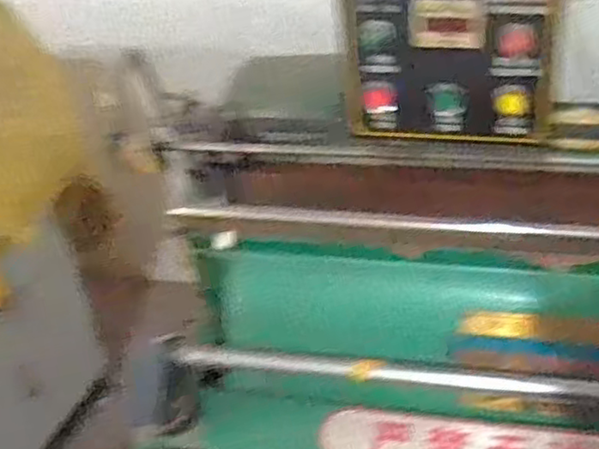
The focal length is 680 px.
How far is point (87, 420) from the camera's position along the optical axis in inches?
78.40

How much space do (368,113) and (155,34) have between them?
2.025 m

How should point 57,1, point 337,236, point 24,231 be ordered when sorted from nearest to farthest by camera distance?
point 337,236
point 24,231
point 57,1

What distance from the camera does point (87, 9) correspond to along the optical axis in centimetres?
254.7

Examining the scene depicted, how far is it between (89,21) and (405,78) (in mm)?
2203

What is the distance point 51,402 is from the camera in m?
1.895

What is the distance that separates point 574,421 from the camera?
745 mm

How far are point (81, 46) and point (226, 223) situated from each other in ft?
6.566

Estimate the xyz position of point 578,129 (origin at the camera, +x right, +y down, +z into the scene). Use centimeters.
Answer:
(37.4, -12.8, 87.4)

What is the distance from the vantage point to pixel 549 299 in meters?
0.805

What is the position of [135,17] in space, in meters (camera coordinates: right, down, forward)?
(-0.570, -0.725, 2.482)

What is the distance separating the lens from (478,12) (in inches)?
22.11

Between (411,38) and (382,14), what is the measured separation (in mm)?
33

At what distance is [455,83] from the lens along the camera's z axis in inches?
23.66

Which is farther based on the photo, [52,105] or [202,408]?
[52,105]

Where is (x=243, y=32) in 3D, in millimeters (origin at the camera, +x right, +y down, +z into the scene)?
(-192, -675, 2438)

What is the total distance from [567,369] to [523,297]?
119 millimetres

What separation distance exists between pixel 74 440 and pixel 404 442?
4.829ft

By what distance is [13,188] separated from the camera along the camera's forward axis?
188.2 cm

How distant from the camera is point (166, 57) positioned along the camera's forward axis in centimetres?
256.1

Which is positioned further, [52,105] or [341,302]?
[52,105]

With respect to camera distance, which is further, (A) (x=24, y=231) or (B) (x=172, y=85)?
(B) (x=172, y=85)

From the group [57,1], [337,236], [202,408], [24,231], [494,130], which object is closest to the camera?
[494,130]
